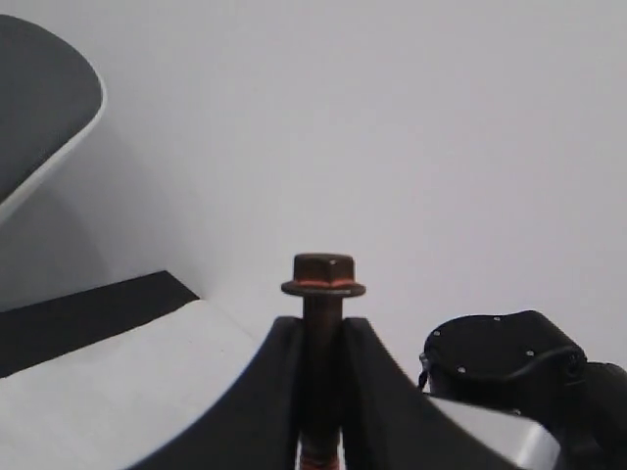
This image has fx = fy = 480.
estimated depth of point 439,134	0.58 metres
distance point 188,307 to point 302,241	0.21 metres
point 177,343 z-depth	0.64 metres
point 118,26 camera depth	0.72 metres
point 302,241 camera depth	0.67 metres
point 188,307 z-depth	0.73 metres
point 118,26–point 344,18 distance	0.35 metres
